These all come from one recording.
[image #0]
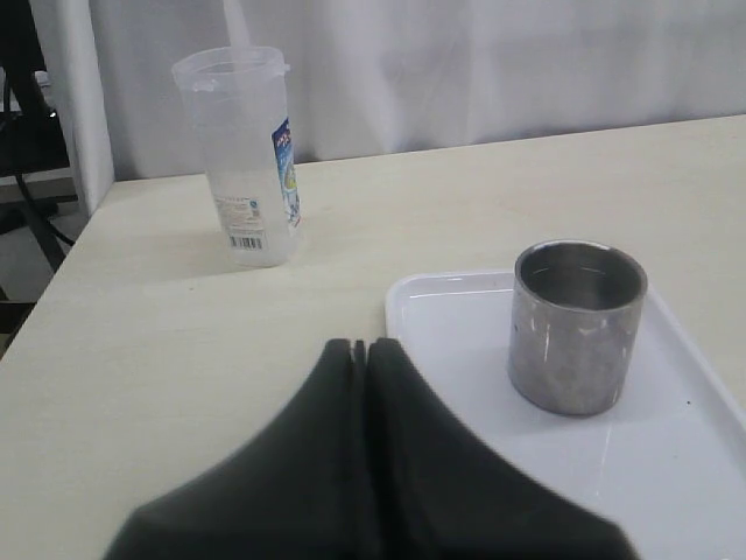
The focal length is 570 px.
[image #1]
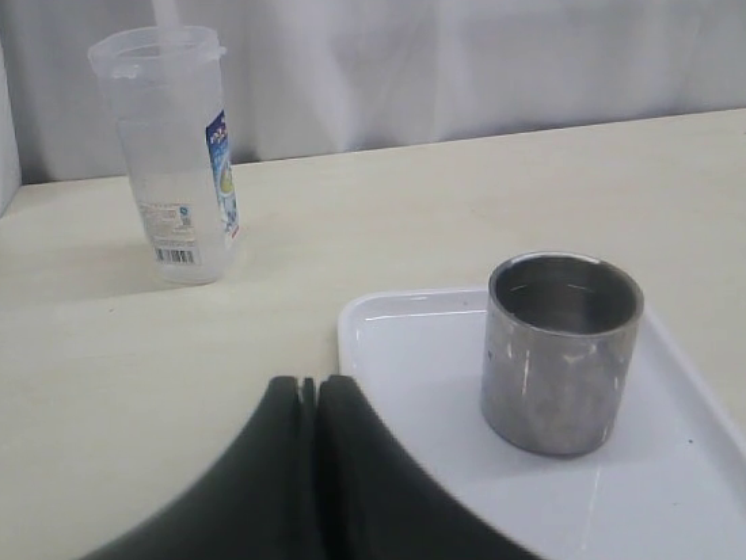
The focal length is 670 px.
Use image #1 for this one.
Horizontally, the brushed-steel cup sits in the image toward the right.
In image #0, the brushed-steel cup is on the right.
